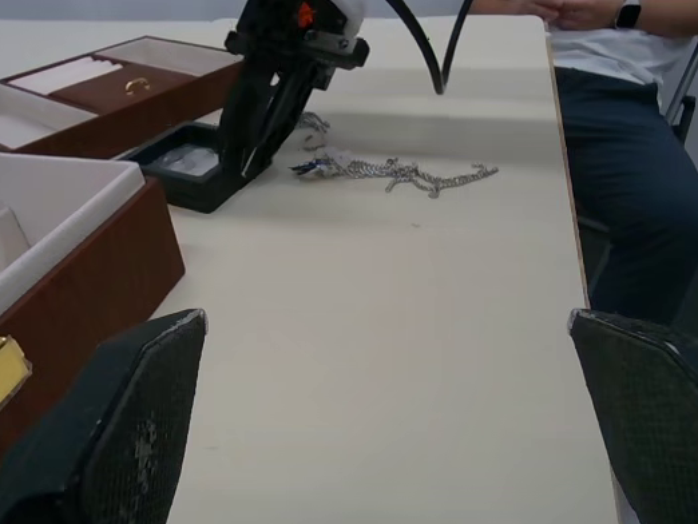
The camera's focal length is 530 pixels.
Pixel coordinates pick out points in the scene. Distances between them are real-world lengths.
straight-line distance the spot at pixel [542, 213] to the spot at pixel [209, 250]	0.171 m
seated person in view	yes
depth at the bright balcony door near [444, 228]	no bright balcony door visible
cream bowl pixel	can't see any cream bowl
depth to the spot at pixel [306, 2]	0.267 m
